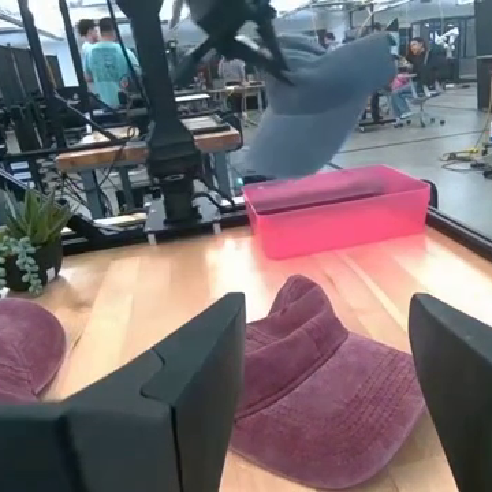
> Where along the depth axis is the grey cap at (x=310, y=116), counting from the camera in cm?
The grey cap at (x=310, y=116) sits about 49.6 cm away.
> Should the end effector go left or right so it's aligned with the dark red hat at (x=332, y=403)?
It's right for the dark red hat at (x=332, y=403).
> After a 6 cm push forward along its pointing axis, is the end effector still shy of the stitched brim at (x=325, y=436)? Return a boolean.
true
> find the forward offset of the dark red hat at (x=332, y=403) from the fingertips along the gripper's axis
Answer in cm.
Around 14.4 cm to go.
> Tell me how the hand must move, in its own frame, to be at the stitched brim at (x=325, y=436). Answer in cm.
Measured from the fingertips in the tool frame, the stitched brim at (x=325, y=436) lies 1.4 cm right, 15.7 cm down and 12.7 cm forward.
